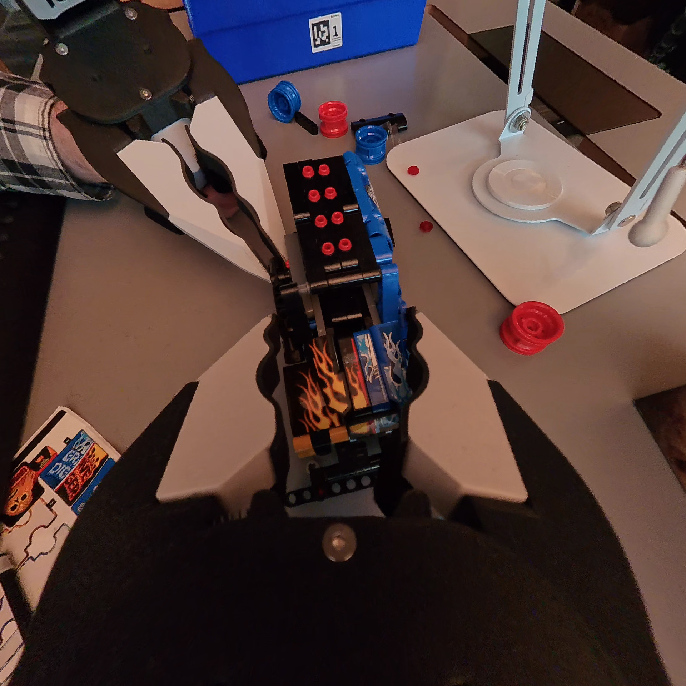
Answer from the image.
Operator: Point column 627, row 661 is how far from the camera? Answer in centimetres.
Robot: 4.1 cm
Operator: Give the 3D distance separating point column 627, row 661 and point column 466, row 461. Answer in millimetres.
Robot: 34 mm
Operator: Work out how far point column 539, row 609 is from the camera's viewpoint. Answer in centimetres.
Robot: 4.2 cm
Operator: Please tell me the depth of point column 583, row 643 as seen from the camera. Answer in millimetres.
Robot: 39 mm
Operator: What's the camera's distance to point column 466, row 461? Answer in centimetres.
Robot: 6.7 cm
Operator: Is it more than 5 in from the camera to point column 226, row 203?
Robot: yep
